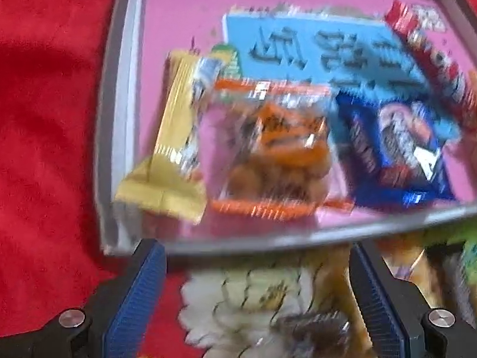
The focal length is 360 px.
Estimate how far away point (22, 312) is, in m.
0.136
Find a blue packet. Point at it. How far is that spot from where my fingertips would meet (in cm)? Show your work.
Where the fingertips would meet: at (260, 246), depth ≈ 13.1 cm
Blue packet: at (393, 143), depth ≈ 19.7 cm
Ahead = object depth - fingertip depth = 19.7 - 13.1 = 6.6 cm
Right of the fingertips ≈ 7.6 cm
Down from the fingertips ≈ -4.0 cm
Straight-line distance = sqrt(ahead^2 + right^2 + down^2) = sqrt(6.6^2 + 7.6^2 + (-4.0)^2) = 10.8 cm
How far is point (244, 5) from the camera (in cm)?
26.1
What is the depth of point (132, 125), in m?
0.200
